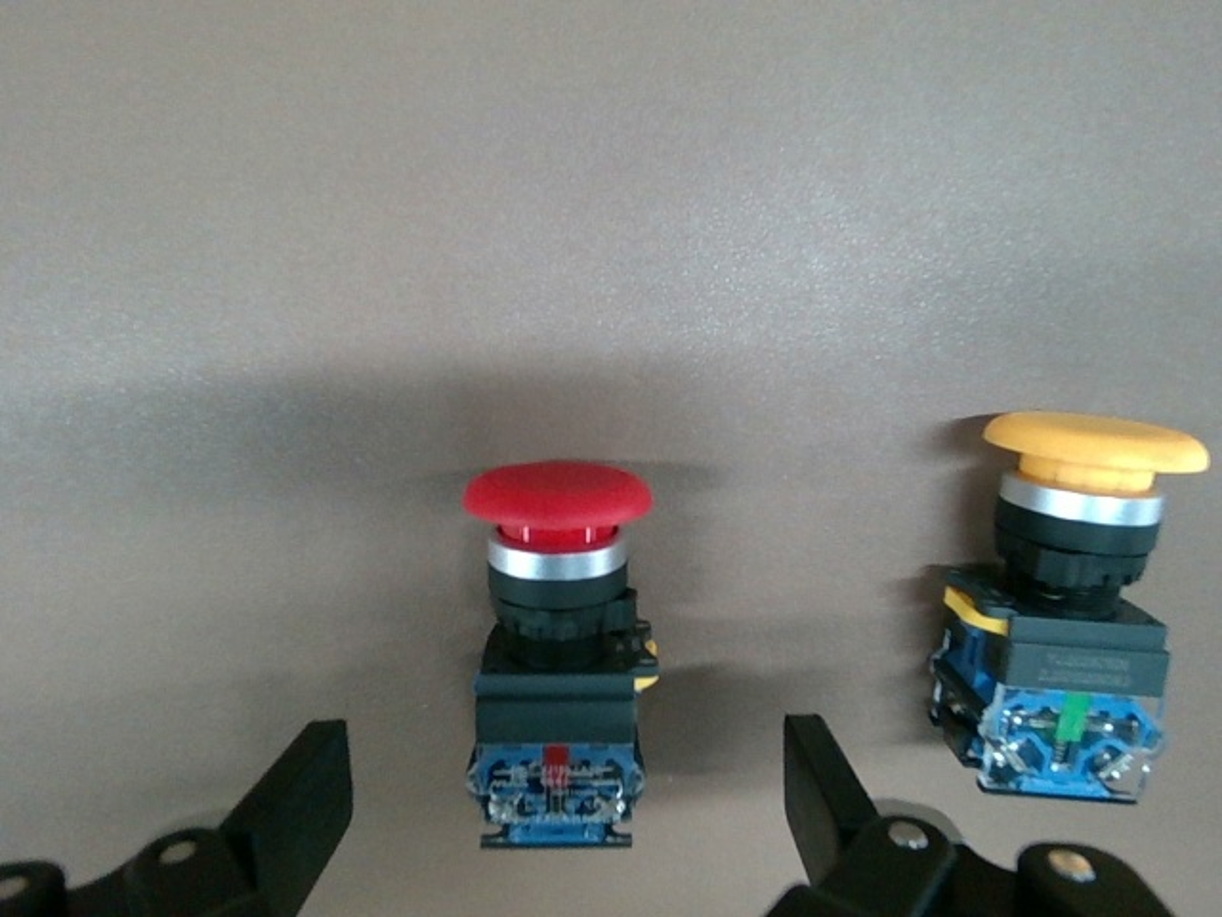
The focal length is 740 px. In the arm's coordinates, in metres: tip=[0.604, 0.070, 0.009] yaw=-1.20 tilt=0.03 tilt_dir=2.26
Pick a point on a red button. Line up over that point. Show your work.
Red button: at (545, 505)
Where the gripper would land: (566, 730)
Gap right in the image ~ -0.001 m
Gap up in the image ~ 0.054 m
Image right, in the arm's axes = (cos(yaw), sin(yaw)) = (cos(-1.20), sin(-1.20)) = (0.362, -0.932)
Image up, in the arm's axes = (-sin(yaw), cos(yaw)) = (0.932, 0.362)
Move = gap right * image right + gap up * image up = -0.001 * (0.362, -0.932) + 0.054 * (0.932, 0.362) = (0.050, 0.020) m
Target = tip + move = (0.604, 0.070) + (0.050, 0.020) = (0.654, 0.090) m
Distance to move = sqrt(0.050**2 + 0.020**2) = 0.054 m
Lined up already (within 0.02 m)? 0.054 >= 0.02, so no
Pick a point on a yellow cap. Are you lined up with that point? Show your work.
Yellow cap: at (1089, 453)
Where the gripper would land: (566, 730)
Gap right in the image ~ 0.102 m
Gap up in the image ~ 0.063 m
Image right, in the arm's axes = (cos(yaw), sin(yaw)) = (cos(-1.20), sin(-1.20)) = (0.362, -0.932)
Image up, in the arm's axes = (-sin(yaw), cos(yaw)) = (0.932, 0.362)
Move = gap right * image right + gap up * image up = 0.102 * (0.362, -0.932) + 0.063 * (0.932, 0.362) = (0.096, -0.072) m
Target = tip + move = (0.604, 0.070) + (0.096, -0.072) = (0.700, -0.002) m
Distance to move = sqrt(0.096**2 + (-0.072)**2) = 0.120 m
Lined up (within 0.02 m)? 0.120 >= 0.02, so no
